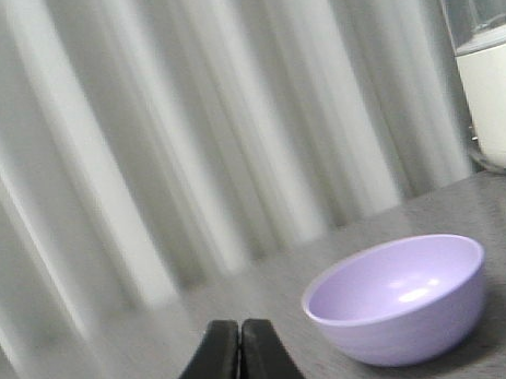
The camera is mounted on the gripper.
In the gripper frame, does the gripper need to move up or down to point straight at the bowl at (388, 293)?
For pointing at the bowl at (388, 293), the required vertical shift in gripper coordinates is down.
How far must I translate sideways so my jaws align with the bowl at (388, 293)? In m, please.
Roughly 0.125m to the right for the bowl at (388, 293).
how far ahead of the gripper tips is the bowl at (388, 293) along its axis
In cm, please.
30.0cm ahead.
